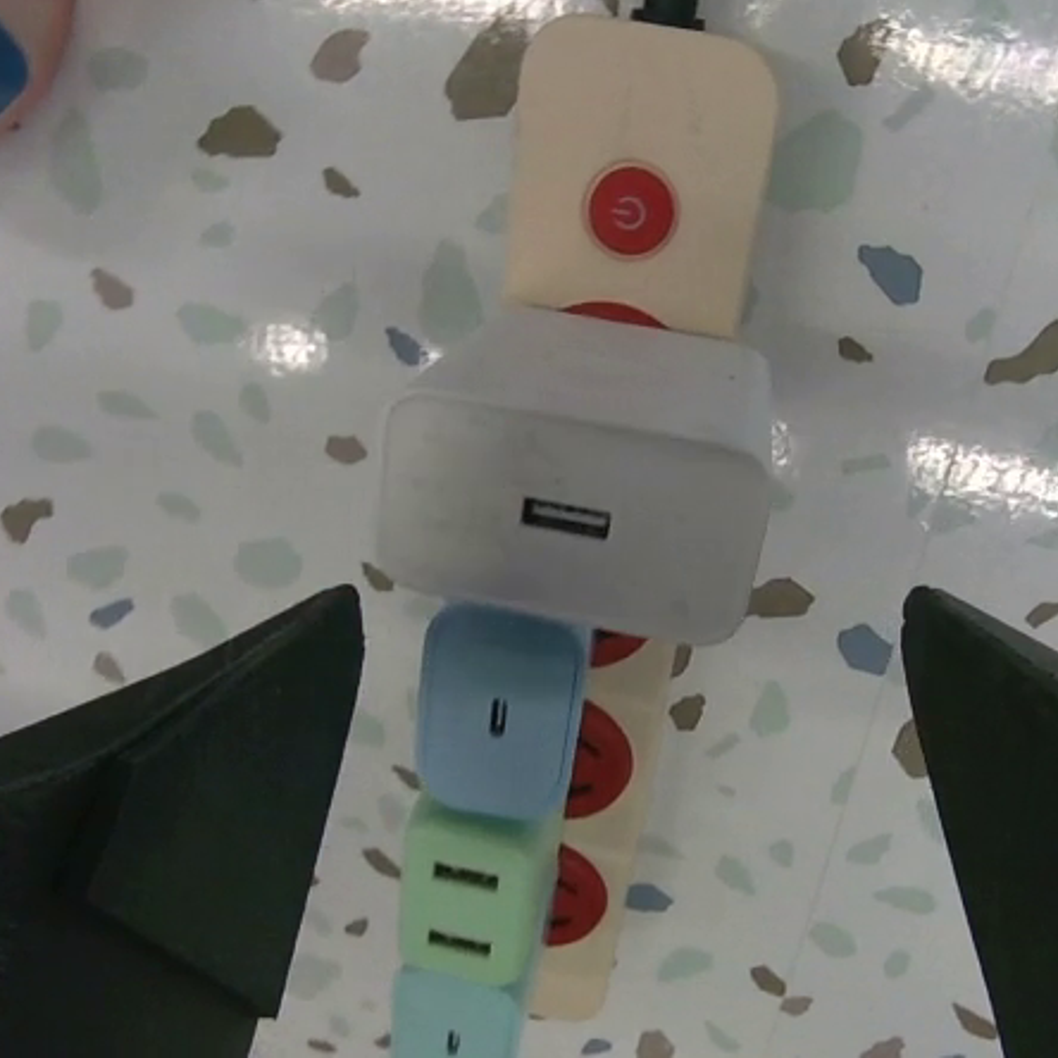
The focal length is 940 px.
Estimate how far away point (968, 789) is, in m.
0.121
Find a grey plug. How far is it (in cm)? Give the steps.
Location: (584, 511)
Endpoints: (381, 437), (769, 502)
Size in the image = √((769 − 381)² + (502 − 437)²) = 393 px
True size ≈ 5.3 cm
Distance = focal length × true size ÷ size in the image = 940 × 5.3 ÷ 393 = 12.7 cm
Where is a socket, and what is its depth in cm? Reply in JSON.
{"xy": [644, 189], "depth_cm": 16.5}
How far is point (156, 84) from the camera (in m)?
0.199
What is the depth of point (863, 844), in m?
0.255
